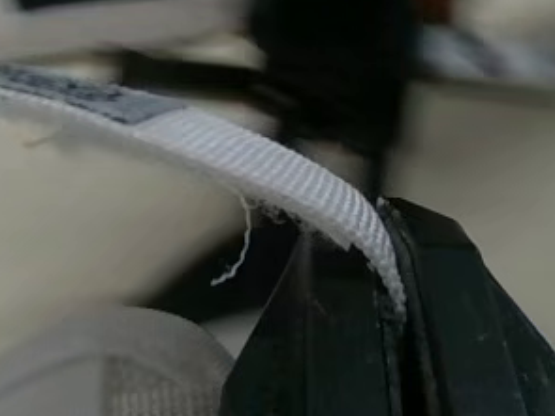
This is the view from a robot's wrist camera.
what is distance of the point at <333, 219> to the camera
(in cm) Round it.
About 7 cm
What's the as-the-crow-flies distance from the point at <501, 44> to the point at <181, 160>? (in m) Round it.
About 0.24 m
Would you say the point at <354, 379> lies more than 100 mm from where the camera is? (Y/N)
N
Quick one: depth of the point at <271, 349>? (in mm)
About 67 mm
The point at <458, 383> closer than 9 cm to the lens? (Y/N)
Y
